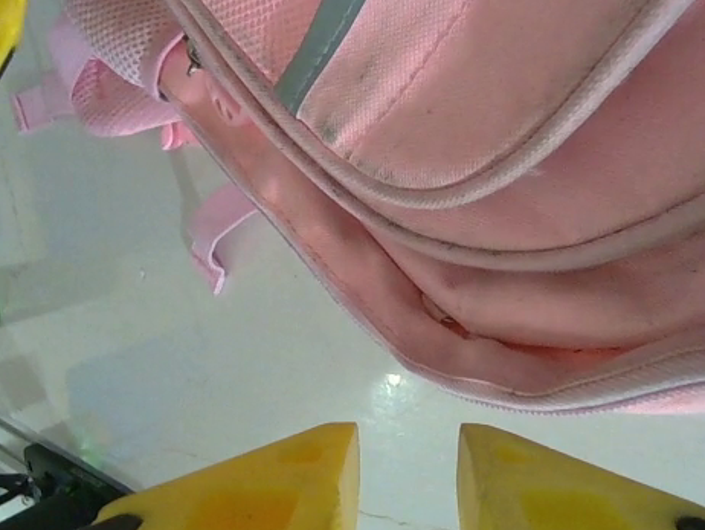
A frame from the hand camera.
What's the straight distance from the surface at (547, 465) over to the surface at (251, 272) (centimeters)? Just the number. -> 23
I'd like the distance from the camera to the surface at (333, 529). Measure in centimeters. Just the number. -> 7
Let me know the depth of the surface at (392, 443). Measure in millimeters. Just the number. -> 261
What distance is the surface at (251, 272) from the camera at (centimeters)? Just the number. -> 29
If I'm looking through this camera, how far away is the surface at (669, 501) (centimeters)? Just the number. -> 7
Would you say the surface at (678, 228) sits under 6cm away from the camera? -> no
